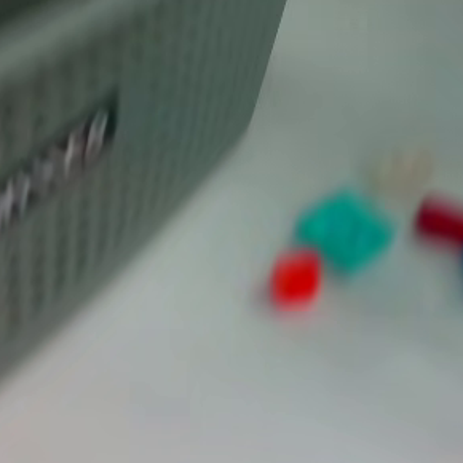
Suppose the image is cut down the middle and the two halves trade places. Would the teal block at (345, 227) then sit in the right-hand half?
no
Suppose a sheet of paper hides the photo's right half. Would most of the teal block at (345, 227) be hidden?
yes
